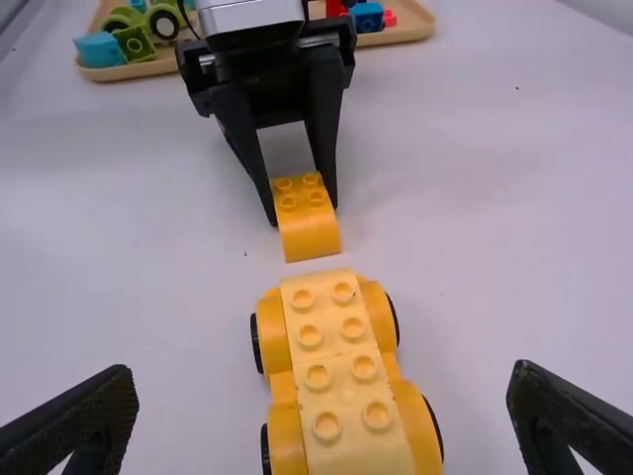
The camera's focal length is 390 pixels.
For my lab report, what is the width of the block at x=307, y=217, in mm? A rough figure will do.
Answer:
That'd be about 31 millimeters.
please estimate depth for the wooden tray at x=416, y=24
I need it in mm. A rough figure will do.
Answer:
437 millimeters.
